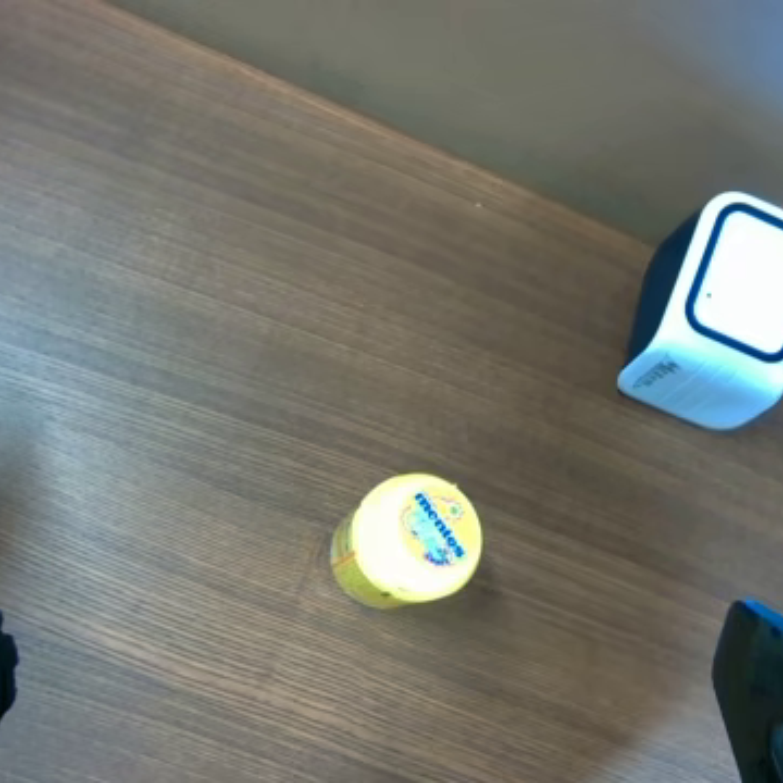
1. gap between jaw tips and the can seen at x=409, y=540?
0.209 meters
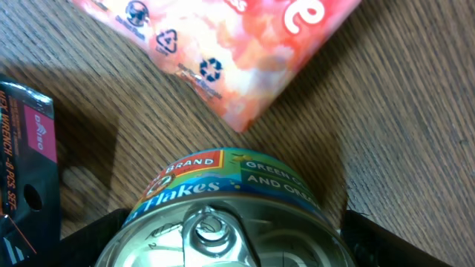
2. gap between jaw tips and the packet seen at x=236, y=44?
0.071 meters
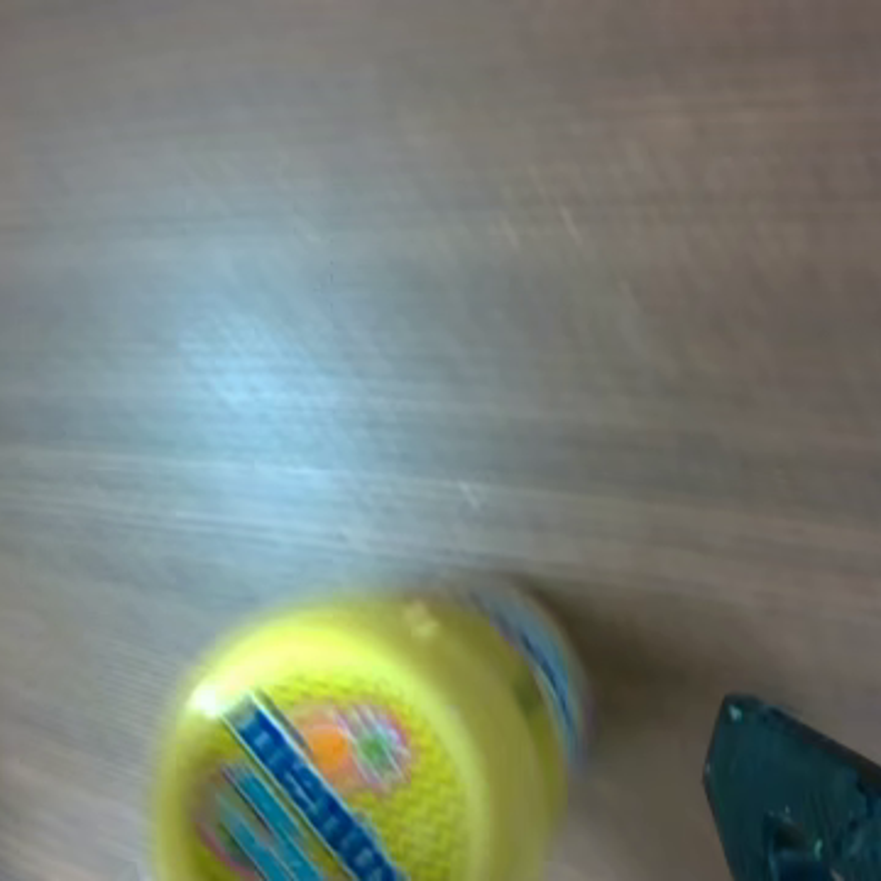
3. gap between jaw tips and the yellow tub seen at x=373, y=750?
0.013 meters
